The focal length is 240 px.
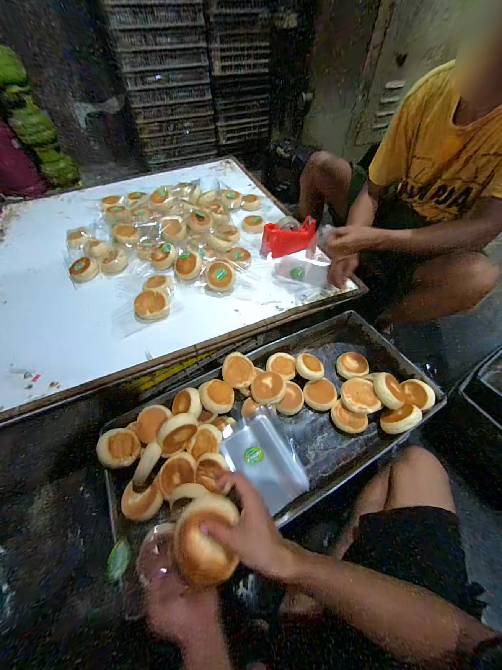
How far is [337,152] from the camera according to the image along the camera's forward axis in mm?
1582

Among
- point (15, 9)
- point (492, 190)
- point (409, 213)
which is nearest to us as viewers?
point (492, 190)

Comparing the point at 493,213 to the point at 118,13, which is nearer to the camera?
the point at 493,213

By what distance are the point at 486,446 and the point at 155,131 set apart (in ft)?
9.446

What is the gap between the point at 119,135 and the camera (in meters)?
2.015

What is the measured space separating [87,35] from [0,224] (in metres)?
1.659

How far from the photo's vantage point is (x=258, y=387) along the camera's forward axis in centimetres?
65.2

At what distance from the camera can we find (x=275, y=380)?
2.190ft

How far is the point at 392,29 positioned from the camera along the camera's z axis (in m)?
1.147

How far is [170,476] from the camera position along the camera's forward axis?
55.6cm

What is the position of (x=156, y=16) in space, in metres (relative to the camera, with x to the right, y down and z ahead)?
(-0.624, -2.099, 1.564)

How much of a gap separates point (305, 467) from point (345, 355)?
0.351 m

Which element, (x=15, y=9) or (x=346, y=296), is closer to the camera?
(x=346, y=296)

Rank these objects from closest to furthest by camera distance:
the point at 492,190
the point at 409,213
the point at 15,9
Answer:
the point at 492,190 → the point at 409,213 → the point at 15,9

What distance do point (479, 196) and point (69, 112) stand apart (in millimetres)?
2683

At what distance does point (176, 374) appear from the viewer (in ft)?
2.669

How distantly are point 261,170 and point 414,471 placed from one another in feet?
7.785

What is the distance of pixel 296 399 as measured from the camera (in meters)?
0.676

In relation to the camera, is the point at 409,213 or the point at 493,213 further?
the point at 409,213

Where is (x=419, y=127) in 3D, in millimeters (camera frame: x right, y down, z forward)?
(461, -567, 650)

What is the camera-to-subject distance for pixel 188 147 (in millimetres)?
2134

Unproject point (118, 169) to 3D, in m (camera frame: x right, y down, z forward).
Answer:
(-1.169, -1.466, 2.099)

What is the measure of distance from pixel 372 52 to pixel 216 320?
1.667 m
